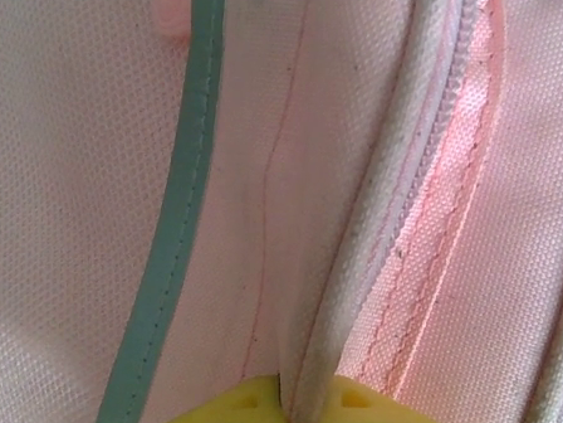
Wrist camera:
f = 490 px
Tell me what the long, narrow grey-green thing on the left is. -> It is a strip of trim stitched along the fabric.
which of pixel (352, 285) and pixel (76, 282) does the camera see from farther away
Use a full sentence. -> Comparing pixel (76, 282) and pixel (352, 285), the more distant object is pixel (76, 282).
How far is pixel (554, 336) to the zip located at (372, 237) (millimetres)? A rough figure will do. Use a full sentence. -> Pixel (554, 336) and the zip located at (372, 237) are 57 mm apart.
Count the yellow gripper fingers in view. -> There are two yellow gripper fingers.
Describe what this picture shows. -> A close-up of pale pink woven fabric with stitched seams, a zip and a grey-green trim, with yellow gripper fingers at the bottom edge.
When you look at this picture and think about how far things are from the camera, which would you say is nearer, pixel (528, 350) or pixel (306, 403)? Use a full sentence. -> Of pixel (306, 403) and pixel (528, 350), the one nearer the lens is pixel (306, 403).
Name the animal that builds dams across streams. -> The beaver
